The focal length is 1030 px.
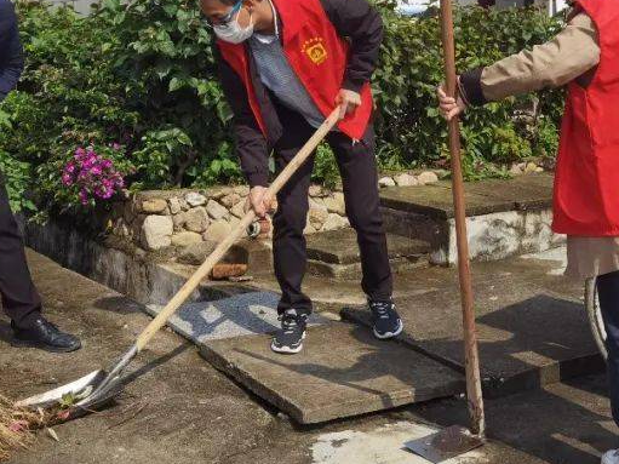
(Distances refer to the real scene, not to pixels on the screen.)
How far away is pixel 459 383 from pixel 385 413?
38 cm

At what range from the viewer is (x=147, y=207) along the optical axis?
21.6ft

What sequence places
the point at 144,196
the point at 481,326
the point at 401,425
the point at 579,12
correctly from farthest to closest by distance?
1. the point at 144,196
2. the point at 481,326
3. the point at 401,425
4. the point at 579,12

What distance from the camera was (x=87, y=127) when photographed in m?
7.01

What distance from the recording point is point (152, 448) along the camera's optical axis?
405 cm

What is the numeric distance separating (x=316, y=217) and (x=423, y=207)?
2.51ft

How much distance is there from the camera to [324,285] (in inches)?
245

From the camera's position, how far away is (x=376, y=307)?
16.5ft

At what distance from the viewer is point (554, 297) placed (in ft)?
18.9

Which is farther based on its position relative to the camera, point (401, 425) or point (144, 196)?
point (144, 196)

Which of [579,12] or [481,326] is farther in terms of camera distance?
[481,326]

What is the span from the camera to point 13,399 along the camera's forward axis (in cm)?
456

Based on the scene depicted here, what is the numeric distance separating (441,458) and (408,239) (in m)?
3.14

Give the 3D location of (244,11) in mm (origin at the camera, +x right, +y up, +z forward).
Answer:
(-285, 962, 4484)

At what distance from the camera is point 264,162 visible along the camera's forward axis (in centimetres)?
471

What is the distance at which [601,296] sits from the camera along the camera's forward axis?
3.44 m

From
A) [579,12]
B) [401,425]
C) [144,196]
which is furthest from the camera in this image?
[144,196]

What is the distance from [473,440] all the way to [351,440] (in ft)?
1.53

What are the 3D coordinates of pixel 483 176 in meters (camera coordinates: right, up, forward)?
(1.35, 0.43, 7.89)

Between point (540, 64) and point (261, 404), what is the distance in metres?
1.99

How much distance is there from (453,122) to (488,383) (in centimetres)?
126

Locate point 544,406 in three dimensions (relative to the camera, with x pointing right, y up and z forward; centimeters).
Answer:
(100, -74, 435)

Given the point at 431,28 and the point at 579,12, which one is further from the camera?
the point at 431,28
